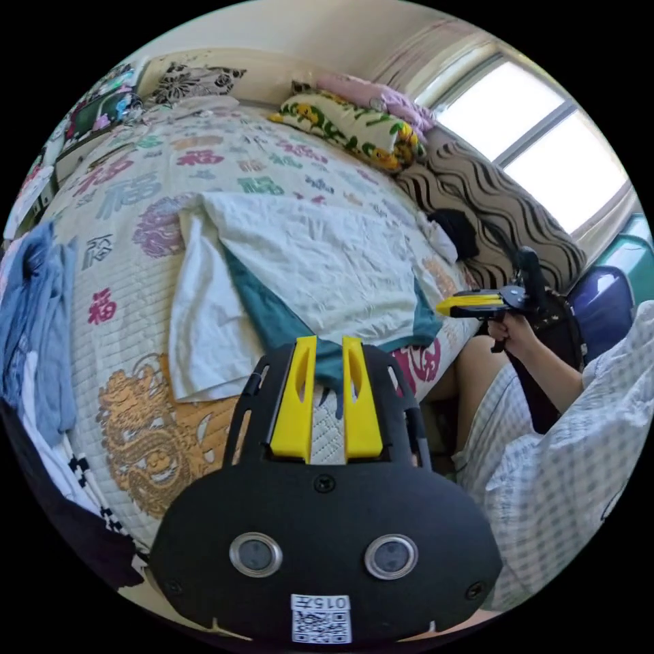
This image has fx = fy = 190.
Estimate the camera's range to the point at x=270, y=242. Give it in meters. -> 0.288 meters.
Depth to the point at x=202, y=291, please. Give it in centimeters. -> 21.1 centimeters.
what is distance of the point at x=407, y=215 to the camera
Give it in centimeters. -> 69.3 centimeters.
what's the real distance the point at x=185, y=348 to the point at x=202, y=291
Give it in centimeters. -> 7.7 centimeters.
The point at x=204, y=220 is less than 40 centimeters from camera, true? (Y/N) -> Y.
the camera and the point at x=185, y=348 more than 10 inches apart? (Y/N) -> N.
